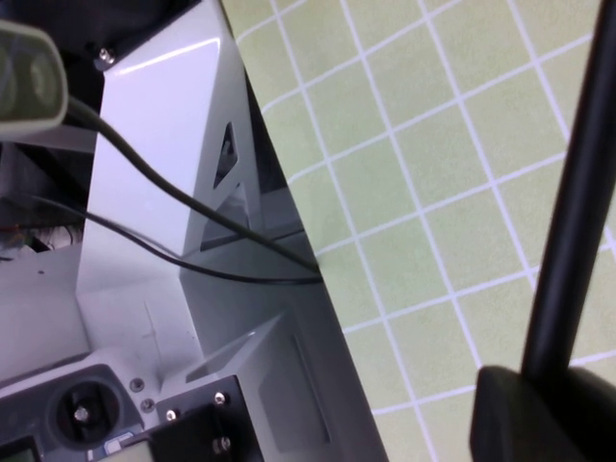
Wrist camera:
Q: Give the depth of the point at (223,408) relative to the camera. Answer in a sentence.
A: Its depth is about 361 mm.
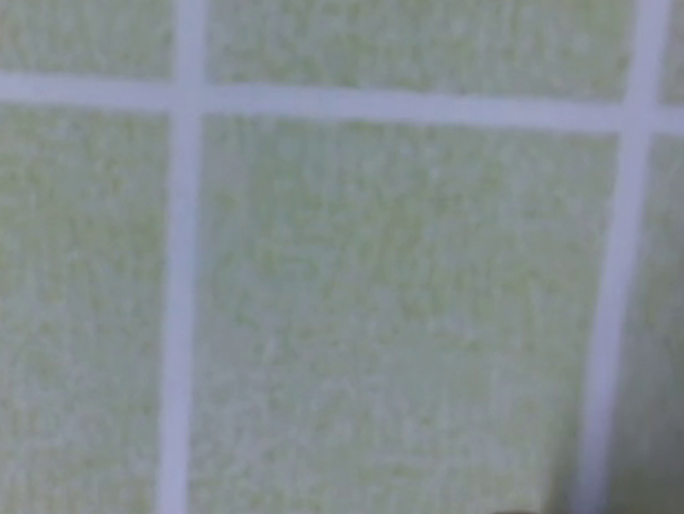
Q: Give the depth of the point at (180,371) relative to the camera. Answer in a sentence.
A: Its depth is about 121 mm.
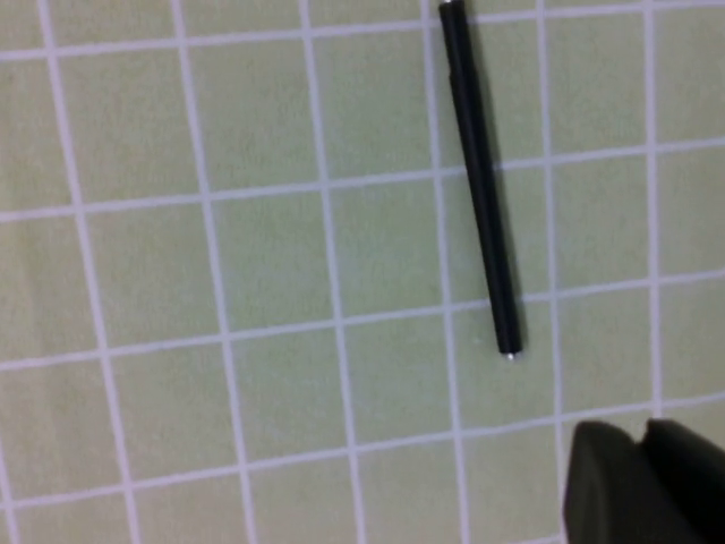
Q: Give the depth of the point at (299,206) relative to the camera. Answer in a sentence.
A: Its depth is about 228 mm.
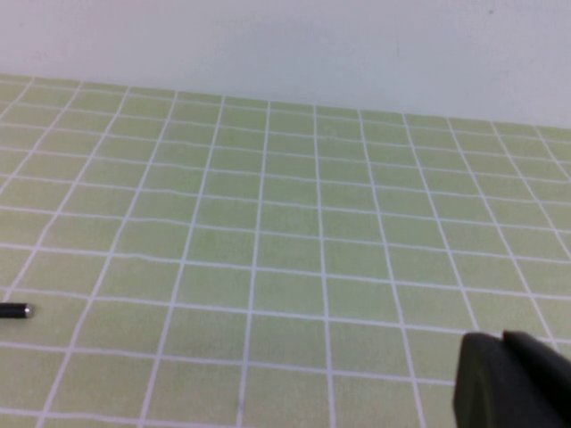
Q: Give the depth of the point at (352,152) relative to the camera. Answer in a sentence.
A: Its depth is about 468 mm.
